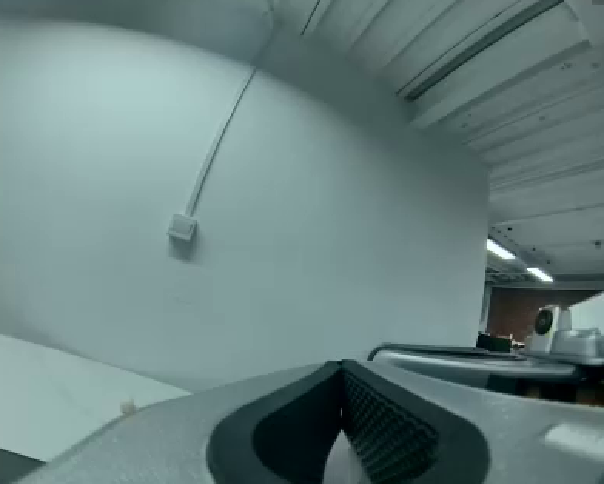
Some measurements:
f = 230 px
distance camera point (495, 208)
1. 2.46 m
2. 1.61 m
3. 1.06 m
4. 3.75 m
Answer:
1. 2.46 m
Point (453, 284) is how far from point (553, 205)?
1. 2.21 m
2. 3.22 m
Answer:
1. 2.21 m
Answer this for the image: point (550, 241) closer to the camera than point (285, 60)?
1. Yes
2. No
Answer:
2. No
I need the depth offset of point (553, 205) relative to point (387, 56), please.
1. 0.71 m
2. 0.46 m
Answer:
1. 0.71 m
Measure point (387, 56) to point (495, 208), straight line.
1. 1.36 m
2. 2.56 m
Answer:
2. 2.56 m
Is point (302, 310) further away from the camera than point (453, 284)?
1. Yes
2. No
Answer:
2. No
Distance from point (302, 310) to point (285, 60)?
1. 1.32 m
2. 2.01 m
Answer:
1. 1.32 m
